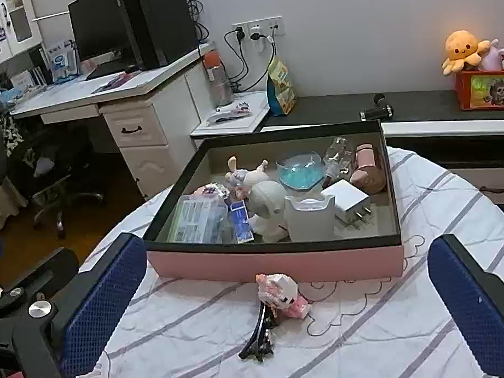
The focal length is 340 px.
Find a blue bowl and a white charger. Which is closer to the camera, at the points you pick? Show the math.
Blue bowl: at (301, 172), depth ≈ 46.0 cm
White charger: at (349, 199), depth ≈ 39.0 cm
Depths: 39.0 < 46.0
Closer: white charger
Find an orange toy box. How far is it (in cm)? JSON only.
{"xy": [497, 90], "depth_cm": 107.4}
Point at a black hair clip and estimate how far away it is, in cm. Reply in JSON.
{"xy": [259, 336], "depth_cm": 27.1}
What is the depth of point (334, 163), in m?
0.46
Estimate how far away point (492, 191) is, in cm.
109.7
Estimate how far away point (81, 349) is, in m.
0.06
